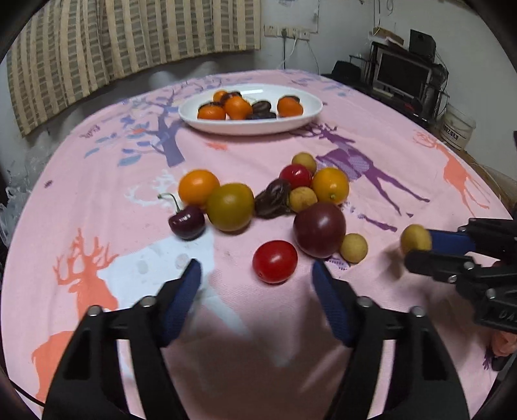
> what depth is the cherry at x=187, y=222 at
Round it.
15 cm
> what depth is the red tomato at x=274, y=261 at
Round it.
12 cm
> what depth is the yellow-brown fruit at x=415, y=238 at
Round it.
10 cm
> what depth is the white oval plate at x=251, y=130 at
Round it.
24 cm
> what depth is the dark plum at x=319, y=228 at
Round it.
13 cm
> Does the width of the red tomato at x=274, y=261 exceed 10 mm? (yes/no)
Yes
